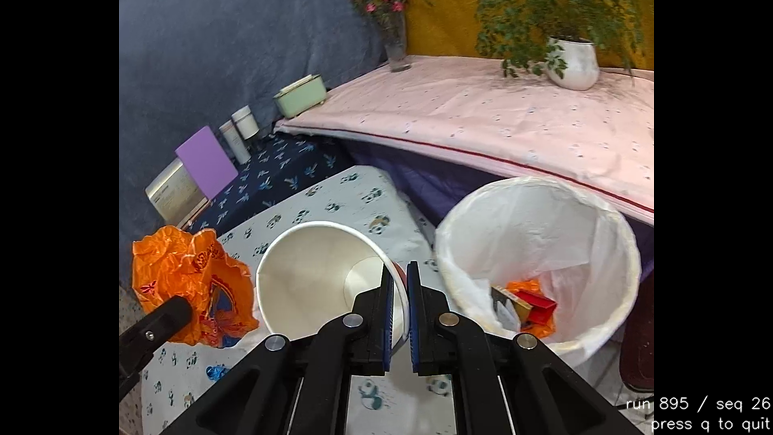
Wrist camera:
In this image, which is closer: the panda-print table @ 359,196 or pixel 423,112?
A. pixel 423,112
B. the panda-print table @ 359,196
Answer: B
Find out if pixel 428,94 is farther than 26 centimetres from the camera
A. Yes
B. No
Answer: A
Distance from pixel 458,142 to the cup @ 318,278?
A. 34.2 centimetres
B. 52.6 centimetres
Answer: A
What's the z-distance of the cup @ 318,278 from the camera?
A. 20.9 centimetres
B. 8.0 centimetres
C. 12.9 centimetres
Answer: C
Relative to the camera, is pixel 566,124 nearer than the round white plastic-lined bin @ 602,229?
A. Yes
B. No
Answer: B
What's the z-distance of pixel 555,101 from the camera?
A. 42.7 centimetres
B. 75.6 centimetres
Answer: A
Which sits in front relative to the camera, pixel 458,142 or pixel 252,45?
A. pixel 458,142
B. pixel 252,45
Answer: A
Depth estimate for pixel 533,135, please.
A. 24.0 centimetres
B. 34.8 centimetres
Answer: B
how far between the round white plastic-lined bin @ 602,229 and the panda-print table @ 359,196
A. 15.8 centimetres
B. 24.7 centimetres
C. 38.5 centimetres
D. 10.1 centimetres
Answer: C
